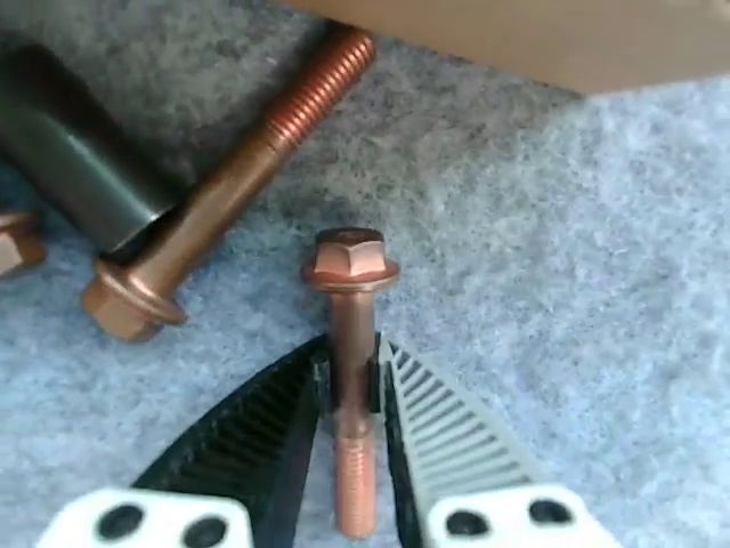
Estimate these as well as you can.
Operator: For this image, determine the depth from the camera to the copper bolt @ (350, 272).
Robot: I'd estimate 0.100 m.
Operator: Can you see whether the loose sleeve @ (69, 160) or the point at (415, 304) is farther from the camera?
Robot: The point at (415, 304) is the more distant one.
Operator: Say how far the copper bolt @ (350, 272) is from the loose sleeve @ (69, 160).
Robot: 0.053 m or so.
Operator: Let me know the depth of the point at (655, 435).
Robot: Depth: 0.137 m.
